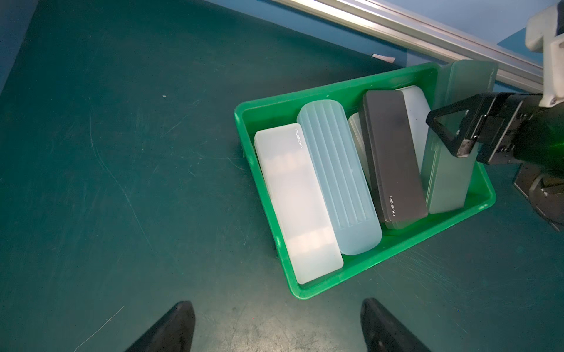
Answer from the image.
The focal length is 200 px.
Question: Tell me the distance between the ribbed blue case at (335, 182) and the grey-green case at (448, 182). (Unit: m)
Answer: 0.179 m

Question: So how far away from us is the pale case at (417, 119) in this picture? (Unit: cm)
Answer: 33.6 cm

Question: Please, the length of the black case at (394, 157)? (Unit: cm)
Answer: 19.9 cm

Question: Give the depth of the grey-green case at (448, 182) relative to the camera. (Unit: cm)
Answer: 30.0 cm

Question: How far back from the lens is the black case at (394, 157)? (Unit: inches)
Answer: 12.0 in

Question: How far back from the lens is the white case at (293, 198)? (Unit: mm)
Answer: 257 mm

